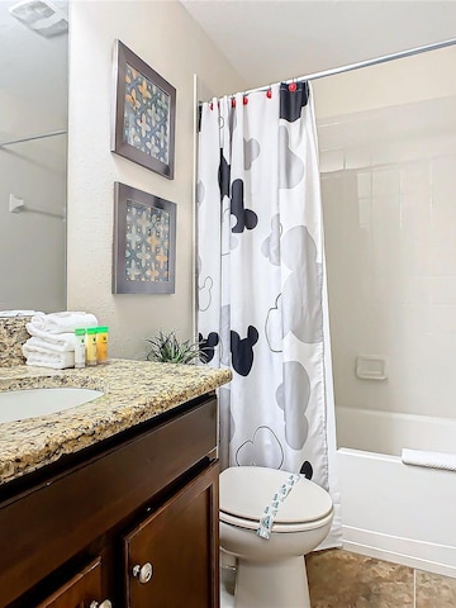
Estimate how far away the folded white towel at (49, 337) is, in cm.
115.8
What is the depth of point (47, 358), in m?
1.16
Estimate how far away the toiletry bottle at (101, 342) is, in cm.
124.1
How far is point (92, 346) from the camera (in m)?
1.20
